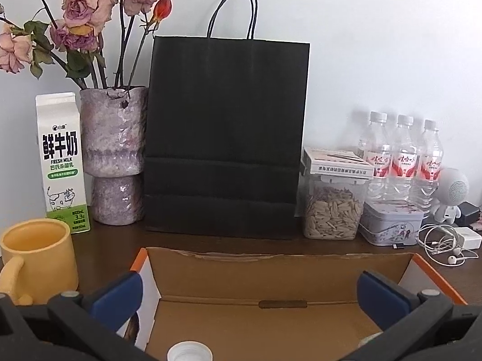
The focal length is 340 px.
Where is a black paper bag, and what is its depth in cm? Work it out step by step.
Pixel: (226, 108)
Edges: (148, 105), (303, 116)
Size in the image = √((303 - 148)² + (116 - 105)²) = 155 px
Real size ≈ 24.8 cm
Distance from the camera = focal length × real size / size in the image = 340 × 24.8 / 155 = 54.4 cm
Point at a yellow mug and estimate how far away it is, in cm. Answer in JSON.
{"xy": [38, 252], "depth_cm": 31.0}
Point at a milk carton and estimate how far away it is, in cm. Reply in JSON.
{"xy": [58, 116], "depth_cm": 45.5}
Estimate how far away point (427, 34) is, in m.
0.581
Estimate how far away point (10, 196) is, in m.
0.655
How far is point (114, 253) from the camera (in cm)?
47.5
